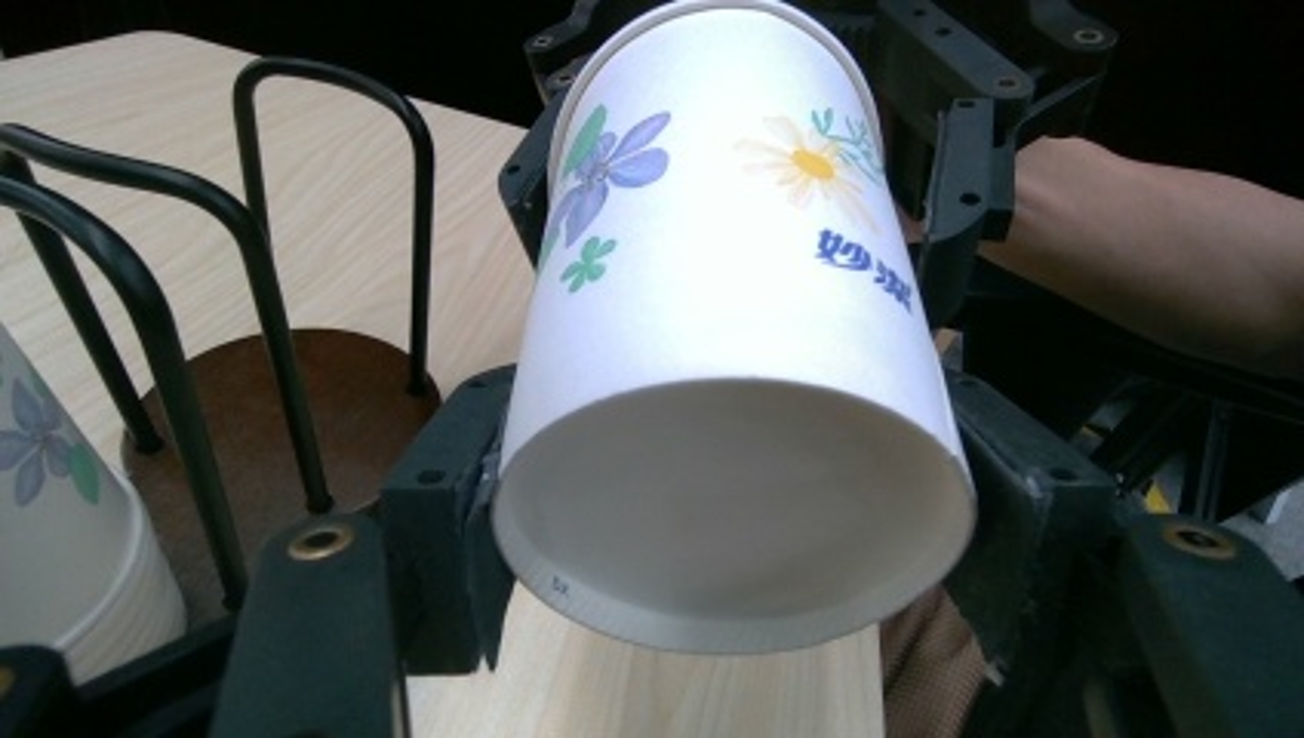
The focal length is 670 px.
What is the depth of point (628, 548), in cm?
7.6
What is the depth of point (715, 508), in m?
0.07
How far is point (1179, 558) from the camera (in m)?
0.06
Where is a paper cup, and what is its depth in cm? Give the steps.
Location: (736, 499)
Endpoints: (515, 382), (911, 280)
Apparent span = √((911 − 515)² + (382 − 280)²) = 409 px
True span ≈ 4.4 cm
Distance = focal length × true span ÷ apparent span = 670 × 4.4 ÷ 409 = 7.2 cm
